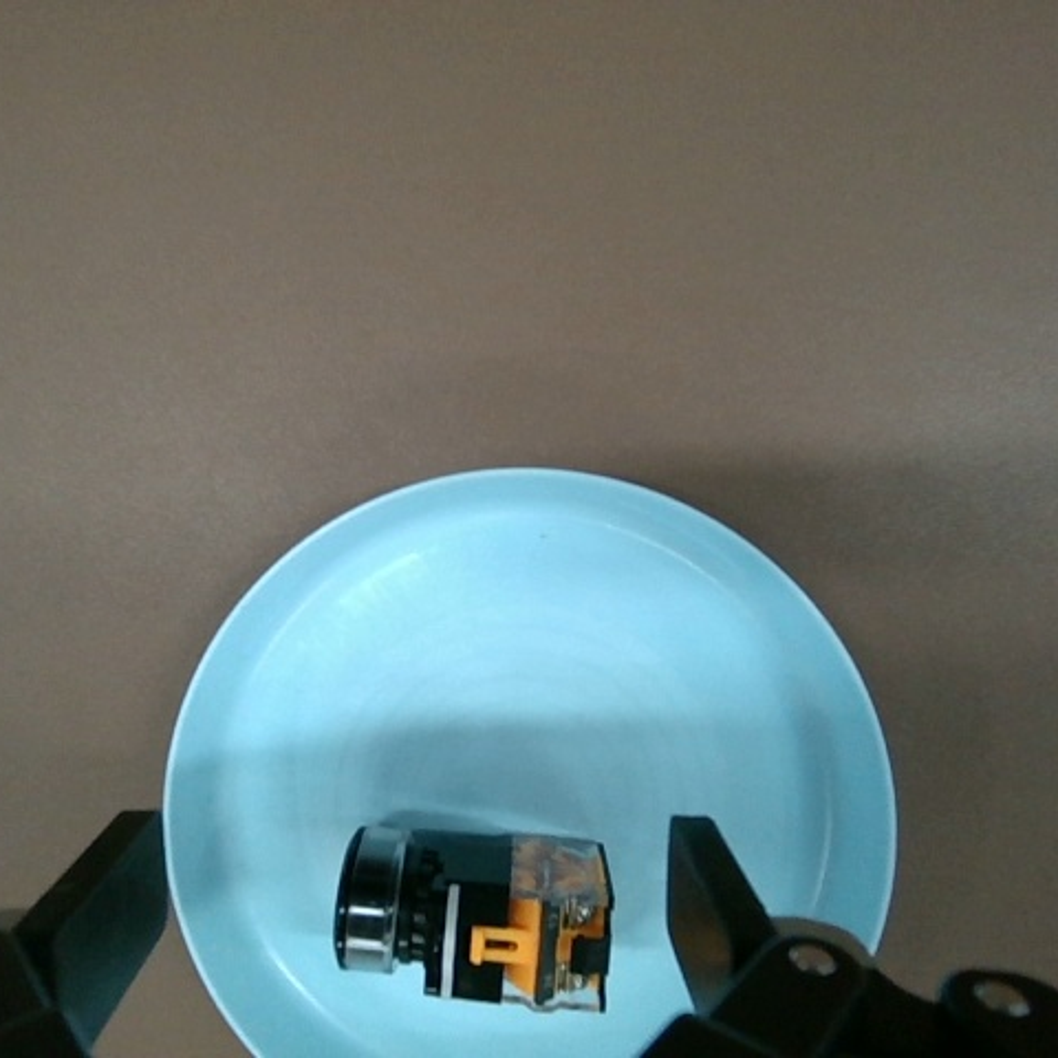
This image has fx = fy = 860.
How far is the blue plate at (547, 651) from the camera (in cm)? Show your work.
Real span ≈ 18.4 cm
Edges: (168, 763), (887, 763)
Span in the image = 887 - 168 = 719 px
Distance from the camera = focal length * real span / span in the image = 860 * 18.4 / 719 = 22.0 cm
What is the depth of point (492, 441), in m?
0.23
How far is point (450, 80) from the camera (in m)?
0.23
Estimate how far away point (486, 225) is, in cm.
22.8
